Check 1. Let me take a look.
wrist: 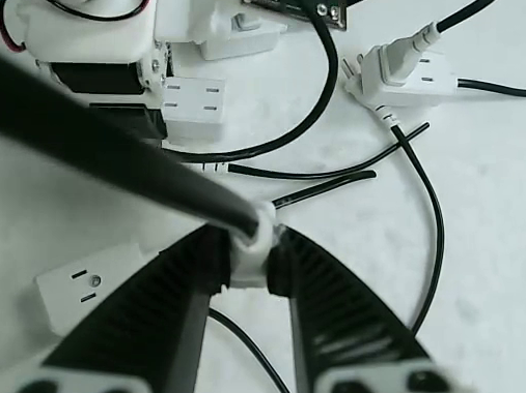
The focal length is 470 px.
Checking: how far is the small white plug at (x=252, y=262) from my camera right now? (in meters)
The depth is 0.125 meters.
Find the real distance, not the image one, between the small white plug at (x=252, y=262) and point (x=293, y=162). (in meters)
It comes to 0.152 meters.
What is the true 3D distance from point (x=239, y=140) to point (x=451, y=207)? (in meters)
approx 0.128 meters
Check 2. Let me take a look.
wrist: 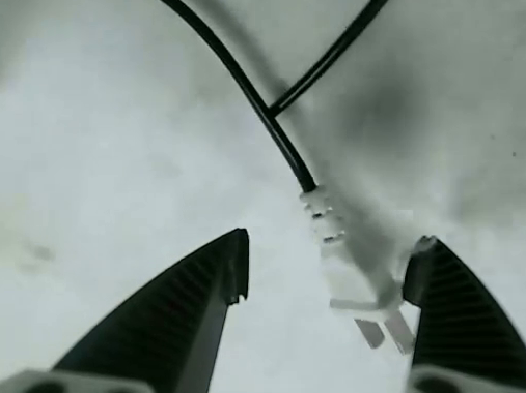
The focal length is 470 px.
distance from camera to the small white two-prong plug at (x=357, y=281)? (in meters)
Close to 0.133 meters.
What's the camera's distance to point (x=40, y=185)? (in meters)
I'd estimate 0.176 meters.
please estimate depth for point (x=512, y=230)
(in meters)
It's roughly 0.135 meters from the lens.
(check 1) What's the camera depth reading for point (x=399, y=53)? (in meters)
It's 0.237 meters away.
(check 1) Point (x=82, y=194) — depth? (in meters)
The depth is 0.257 meters.
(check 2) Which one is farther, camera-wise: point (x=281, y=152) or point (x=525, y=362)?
It's point (x=281, y=152).
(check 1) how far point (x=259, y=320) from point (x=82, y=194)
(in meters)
Just about 0.117 meters.
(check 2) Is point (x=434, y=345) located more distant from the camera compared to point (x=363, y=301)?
no
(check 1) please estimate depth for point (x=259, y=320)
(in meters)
About 0.239 meters.
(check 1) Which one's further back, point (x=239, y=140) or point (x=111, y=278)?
The farther one is point (x=239, y=140).
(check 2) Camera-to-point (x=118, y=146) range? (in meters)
0.160 meters, roughly.
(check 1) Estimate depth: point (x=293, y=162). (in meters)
It's 0.271 meters away.
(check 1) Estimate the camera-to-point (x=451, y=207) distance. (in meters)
Close to 0.268 meters.
